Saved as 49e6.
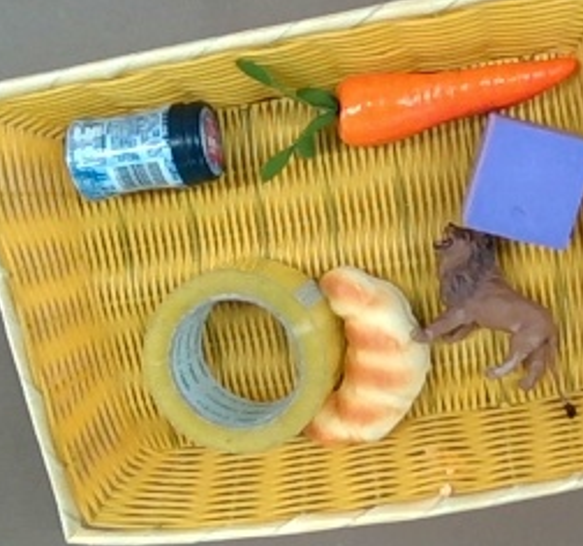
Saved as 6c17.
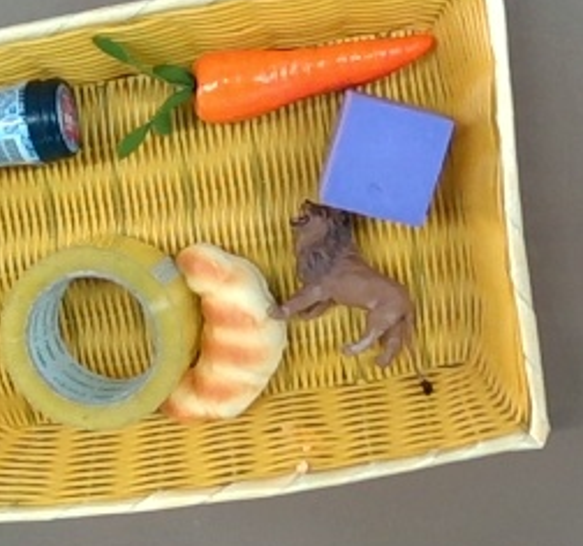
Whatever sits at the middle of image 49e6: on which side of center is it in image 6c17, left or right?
left

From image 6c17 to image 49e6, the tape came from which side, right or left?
left

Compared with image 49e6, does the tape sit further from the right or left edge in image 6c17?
right

